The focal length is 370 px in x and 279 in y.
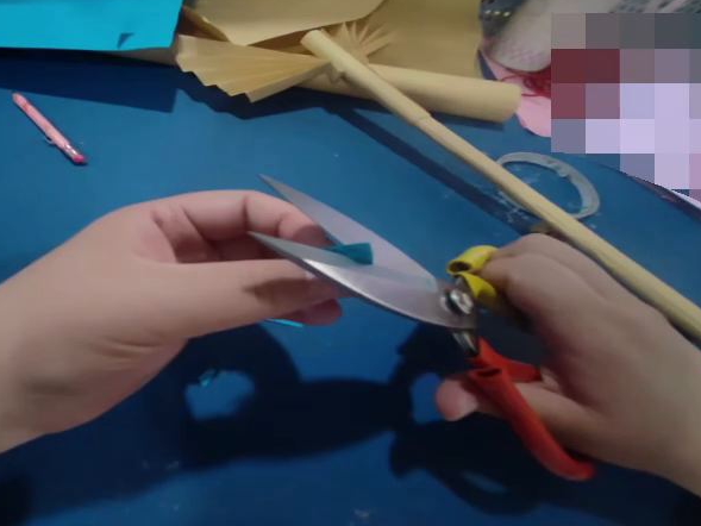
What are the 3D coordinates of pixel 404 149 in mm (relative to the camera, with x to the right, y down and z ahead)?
(40, -120, 317)

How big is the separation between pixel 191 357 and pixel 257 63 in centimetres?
28.0

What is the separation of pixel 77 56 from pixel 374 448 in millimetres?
401

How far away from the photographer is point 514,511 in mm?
198

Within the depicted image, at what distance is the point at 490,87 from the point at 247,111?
0.692 feet

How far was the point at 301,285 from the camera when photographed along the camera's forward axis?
0.312 feet

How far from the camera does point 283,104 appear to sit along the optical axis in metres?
0.296

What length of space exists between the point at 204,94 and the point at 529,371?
0.311 metres

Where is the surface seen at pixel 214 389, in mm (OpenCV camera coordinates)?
(-63, 78, 167)

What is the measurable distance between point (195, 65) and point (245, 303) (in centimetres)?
28.1

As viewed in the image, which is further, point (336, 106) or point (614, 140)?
point (614, 140)

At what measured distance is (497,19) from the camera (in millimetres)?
482

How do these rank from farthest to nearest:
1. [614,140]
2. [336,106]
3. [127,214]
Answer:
[614,140]
[336,106]
[127,214]

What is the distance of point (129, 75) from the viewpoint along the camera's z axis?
254 mm

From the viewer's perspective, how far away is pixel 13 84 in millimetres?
209

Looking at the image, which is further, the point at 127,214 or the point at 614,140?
the point at 614,140

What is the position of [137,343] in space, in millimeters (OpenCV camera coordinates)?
(-47, 24, 76)

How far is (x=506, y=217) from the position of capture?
0.313 meters

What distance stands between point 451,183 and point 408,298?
22.7 centimetres

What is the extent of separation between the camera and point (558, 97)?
1.215 ft

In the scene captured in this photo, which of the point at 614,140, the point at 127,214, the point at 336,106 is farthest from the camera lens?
the point at 614,140

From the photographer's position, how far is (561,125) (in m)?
0.372
